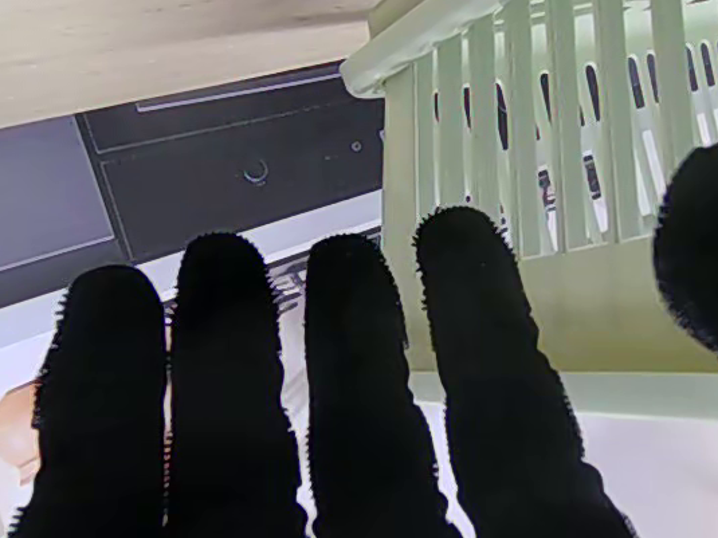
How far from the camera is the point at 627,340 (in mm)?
195

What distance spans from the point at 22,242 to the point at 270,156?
0.20 m

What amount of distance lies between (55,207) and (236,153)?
140 mm

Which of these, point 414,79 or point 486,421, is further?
point 414,79

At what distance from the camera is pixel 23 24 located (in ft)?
1.00

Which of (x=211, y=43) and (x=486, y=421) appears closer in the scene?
(x=486, y=421)

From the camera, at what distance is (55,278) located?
1.588 feet

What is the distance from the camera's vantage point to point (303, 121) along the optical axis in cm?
59.7

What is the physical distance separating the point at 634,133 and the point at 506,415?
0.12 m

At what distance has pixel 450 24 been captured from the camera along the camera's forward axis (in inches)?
10.50

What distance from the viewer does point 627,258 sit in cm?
19.9

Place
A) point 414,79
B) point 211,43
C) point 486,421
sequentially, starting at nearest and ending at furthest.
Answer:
point 486,421 < point 414,79 < point 211,43

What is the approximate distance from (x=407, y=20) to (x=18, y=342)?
33.3cm

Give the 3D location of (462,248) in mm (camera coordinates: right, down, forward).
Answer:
(17, -3, 120)

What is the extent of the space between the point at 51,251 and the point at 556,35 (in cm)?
37.3

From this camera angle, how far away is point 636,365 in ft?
0.63

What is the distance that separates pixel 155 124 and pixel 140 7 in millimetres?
211

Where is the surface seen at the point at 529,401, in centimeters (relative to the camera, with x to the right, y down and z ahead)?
(2.5, 1.9, 10.7)

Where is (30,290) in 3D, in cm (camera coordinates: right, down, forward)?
(-21.3, 1.4, 47.6)

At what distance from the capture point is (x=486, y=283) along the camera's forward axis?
11.8 centimetres

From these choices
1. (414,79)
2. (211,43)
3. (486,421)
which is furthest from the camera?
(211,43)

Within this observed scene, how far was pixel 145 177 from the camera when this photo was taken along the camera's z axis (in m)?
0.52
